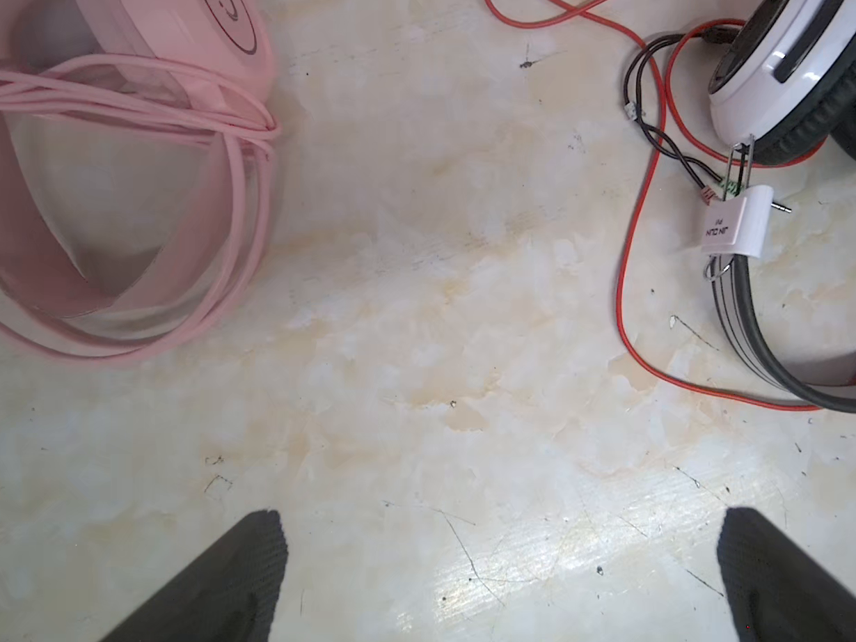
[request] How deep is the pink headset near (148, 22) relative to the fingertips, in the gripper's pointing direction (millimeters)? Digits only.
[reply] 171
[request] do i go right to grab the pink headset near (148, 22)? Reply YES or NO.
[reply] NO
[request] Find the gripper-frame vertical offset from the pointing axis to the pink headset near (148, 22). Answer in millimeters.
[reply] up by 88
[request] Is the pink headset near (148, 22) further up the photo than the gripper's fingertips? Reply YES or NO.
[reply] YES
